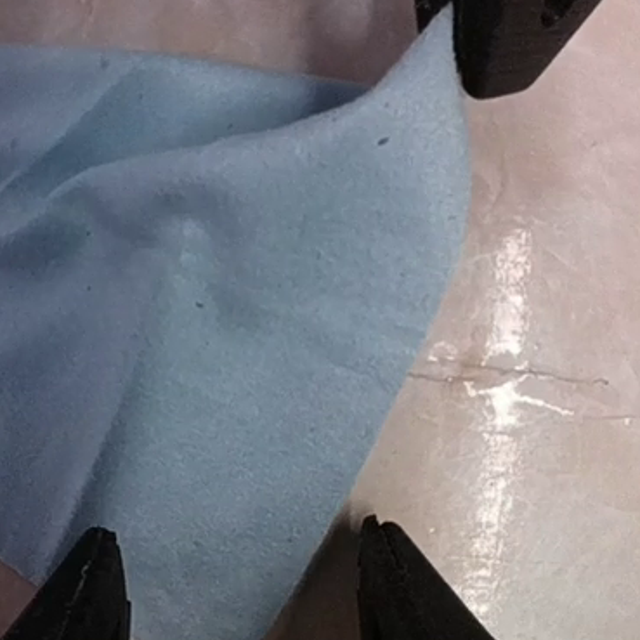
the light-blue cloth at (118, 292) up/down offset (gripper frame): Up 3 cm.
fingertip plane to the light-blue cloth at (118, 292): 3 cm.
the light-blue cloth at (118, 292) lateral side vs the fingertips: Left.
